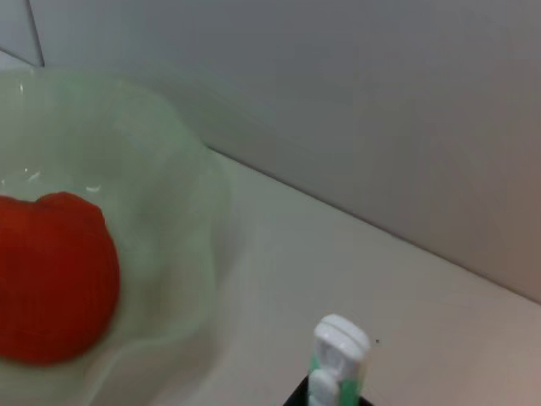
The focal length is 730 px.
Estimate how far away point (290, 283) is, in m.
0.376
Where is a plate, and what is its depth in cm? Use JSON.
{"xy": [176, 177], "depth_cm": 38.5}
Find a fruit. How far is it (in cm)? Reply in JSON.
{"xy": [24, 275], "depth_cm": 31.9}
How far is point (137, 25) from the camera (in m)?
0.411
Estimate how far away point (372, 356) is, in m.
0.347
